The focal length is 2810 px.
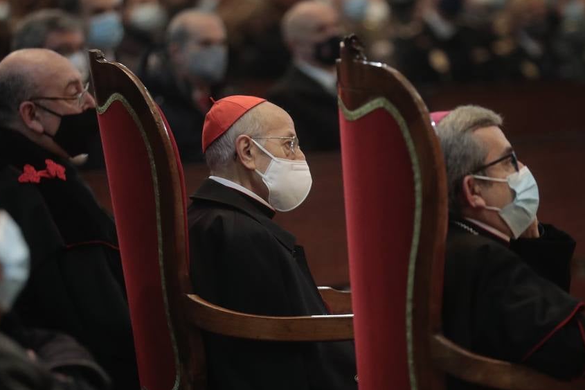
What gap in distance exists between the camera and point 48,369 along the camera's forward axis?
5232 mm

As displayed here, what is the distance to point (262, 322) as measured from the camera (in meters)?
6.55

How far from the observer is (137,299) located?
23.3 feet

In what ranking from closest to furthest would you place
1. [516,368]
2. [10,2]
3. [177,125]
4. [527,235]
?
[516,368] < [527,235] < [177,125] < [10,2]

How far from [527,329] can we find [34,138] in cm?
247

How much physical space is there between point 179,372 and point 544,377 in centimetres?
141

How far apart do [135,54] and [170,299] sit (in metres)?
8.61

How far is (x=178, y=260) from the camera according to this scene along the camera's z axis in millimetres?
6776

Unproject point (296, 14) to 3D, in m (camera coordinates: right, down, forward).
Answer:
(0.02, -0.89, 13.77)

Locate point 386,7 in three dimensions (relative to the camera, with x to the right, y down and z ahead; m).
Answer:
(0.78, -1.55, 23.21)

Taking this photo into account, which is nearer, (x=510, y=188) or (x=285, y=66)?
(x=510, y=188)

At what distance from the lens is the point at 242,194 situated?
23.9ft

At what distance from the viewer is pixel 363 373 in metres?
6.02

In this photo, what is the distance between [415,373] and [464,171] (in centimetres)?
75

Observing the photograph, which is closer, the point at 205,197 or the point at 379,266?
the point at 379,266

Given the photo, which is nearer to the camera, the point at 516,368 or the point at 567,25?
the point at 516,368

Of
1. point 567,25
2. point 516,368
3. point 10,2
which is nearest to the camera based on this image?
point 516,368

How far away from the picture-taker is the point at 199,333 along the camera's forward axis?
6838 millimetres

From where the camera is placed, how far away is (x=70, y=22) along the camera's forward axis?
11.1 m

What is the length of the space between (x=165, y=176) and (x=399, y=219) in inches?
47.4

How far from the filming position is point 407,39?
1979cm

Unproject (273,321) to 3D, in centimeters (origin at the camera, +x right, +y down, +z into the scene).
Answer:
(-4, 30, 655)

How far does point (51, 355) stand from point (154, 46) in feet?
25.6
